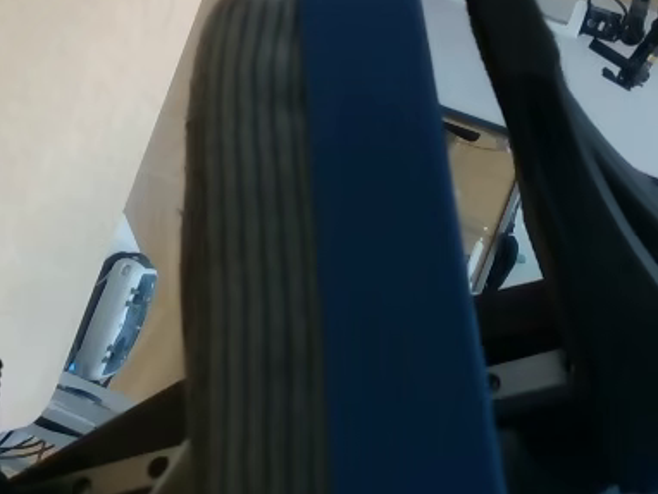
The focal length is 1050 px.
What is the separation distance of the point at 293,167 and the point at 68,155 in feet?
2.177

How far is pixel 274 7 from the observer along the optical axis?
98mm

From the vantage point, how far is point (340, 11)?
3.84 inches

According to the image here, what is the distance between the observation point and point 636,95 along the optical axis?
9.435ft

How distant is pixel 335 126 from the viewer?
0.298ft

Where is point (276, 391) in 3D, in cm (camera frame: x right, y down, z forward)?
(-0.4, 1.1, 8.0)

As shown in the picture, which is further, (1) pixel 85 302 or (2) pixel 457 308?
(1) pixel 85 302

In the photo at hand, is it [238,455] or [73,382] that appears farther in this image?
[73,382]

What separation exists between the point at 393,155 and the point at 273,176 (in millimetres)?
10

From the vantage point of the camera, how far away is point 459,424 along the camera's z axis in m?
0.079

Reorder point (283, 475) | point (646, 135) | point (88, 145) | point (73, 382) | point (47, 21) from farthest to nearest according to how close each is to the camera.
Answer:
point (646, 135) > point (73, 382) > point (88, 145) > point (47, 21) > point (283, 475)

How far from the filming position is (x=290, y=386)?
8.0cm

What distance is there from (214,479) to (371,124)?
1.31 inches

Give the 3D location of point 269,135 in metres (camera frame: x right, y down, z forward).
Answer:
(-0.005, -0.010, 0.090)

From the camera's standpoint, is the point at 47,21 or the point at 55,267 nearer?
the point at 47,21

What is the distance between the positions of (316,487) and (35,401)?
0.791 meters

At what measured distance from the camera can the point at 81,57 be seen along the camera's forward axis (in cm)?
69.8

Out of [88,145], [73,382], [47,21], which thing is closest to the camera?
[47,21]

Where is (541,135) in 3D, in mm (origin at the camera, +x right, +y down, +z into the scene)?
(31, -16, 154)

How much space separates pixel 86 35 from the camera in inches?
27.21

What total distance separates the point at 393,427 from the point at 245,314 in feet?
0.048

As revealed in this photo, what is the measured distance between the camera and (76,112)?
71.8cm
